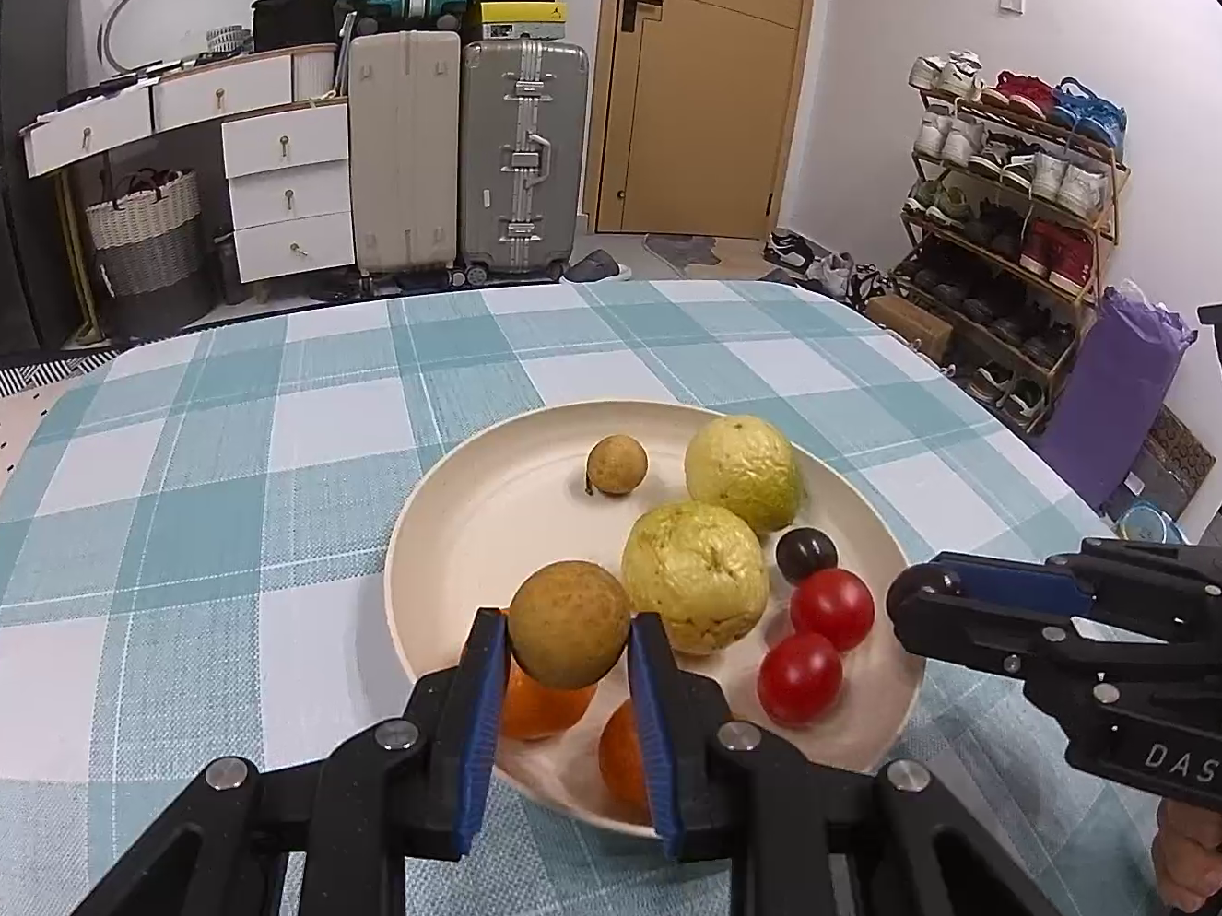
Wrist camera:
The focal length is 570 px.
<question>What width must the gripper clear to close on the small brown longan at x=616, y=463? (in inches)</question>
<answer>about 1.2 inches</answer>
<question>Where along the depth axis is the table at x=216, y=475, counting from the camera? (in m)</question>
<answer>about 0.271 metres</answer>
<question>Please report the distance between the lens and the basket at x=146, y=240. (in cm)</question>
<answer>about 123.4 centimetres</answer>
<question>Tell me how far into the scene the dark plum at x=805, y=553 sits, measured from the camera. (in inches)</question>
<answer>about 8.9 inches</answer>
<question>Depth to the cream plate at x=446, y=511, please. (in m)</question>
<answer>about 0.242 metres</answer>
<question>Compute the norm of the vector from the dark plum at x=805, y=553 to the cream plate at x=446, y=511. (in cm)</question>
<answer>about 15.6 centimetres</answer>
